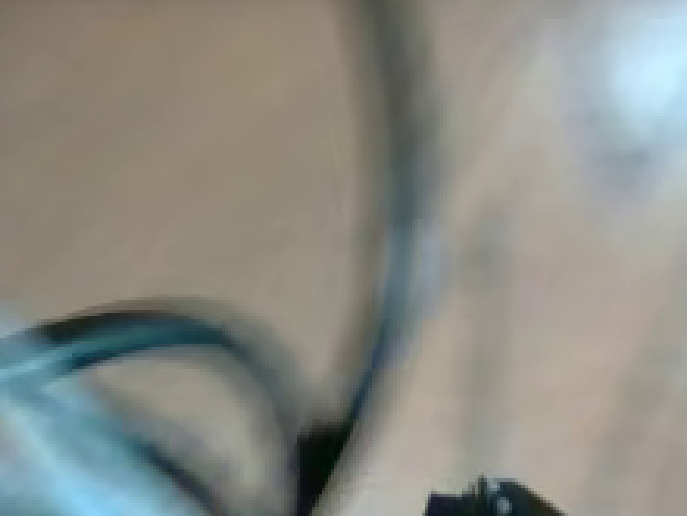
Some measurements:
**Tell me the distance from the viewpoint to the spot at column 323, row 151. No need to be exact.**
25 centimetres

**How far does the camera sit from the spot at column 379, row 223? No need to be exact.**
26 centimetres

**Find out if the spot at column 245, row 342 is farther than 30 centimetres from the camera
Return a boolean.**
false

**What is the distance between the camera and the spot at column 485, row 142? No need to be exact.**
29 centimetres

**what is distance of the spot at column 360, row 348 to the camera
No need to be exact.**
25 centimetres

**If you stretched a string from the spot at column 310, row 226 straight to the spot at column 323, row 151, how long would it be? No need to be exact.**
2 centimetres

